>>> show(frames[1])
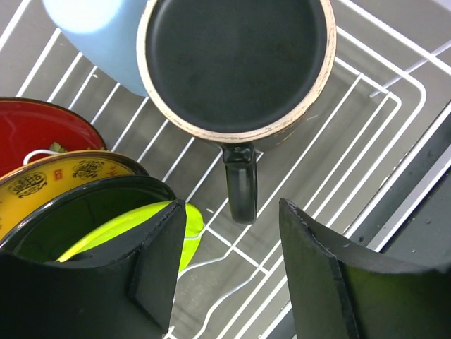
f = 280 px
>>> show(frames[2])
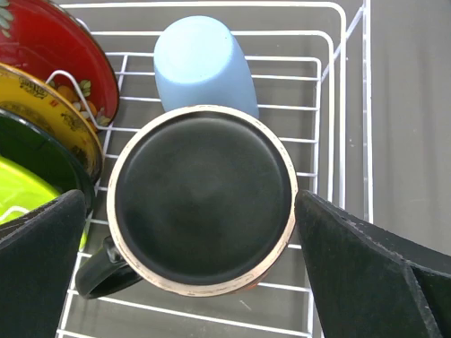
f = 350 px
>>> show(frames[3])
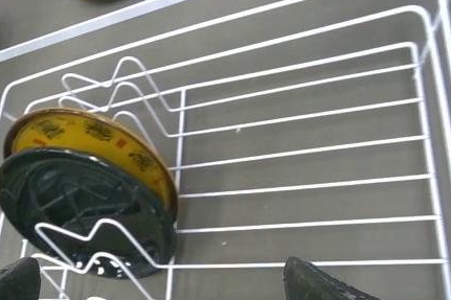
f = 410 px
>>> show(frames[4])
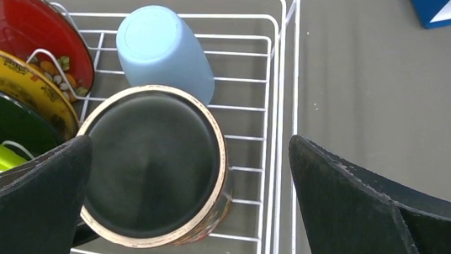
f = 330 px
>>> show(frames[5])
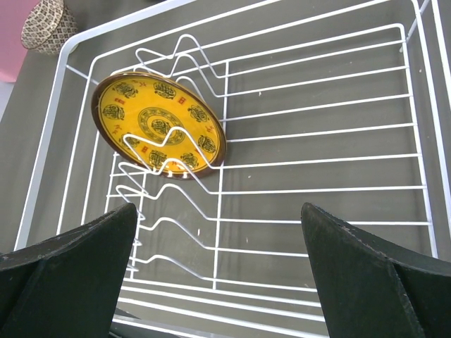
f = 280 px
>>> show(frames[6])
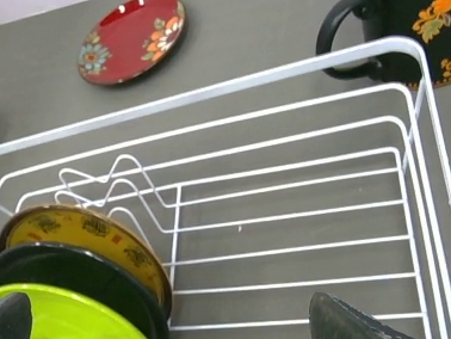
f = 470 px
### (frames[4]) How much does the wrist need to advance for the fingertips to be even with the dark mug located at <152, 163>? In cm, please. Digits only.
1.7

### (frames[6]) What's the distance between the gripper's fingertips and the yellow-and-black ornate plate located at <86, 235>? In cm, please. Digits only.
22.5

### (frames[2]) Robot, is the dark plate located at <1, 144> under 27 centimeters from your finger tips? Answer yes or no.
yes

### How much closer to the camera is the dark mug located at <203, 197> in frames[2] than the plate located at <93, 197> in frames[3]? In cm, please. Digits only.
11.6

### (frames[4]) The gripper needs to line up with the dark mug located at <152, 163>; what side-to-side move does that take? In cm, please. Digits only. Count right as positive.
-2.4

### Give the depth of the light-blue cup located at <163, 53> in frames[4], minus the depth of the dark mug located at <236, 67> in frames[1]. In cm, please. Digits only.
9.1

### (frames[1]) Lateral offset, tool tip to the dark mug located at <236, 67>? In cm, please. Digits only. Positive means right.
+0.2

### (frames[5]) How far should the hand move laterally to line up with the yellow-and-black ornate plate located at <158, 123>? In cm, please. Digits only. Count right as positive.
-7.0

